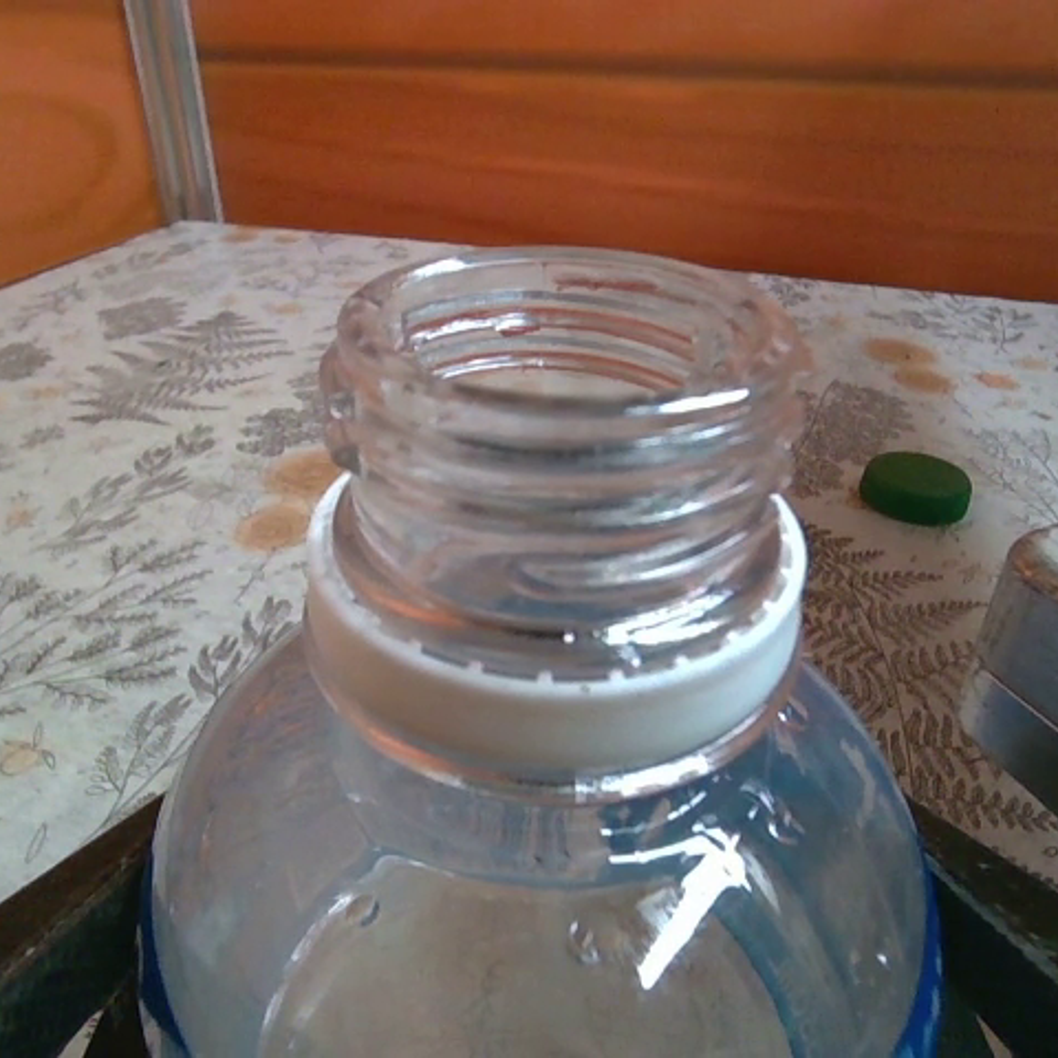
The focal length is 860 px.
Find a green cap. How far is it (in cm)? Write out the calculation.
Pixel: (913, 486)
Endpoints: (860, 488), (970, 488)
Span in the image = 970 - 860 = 110 px
Physical span ~ 4.0 cm
Depth = focal length * physical span / span in the image = 860 * 4.0 / 110 = 31.3 cm
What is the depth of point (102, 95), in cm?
66.6
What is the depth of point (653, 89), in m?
0.60
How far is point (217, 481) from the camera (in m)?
0.35
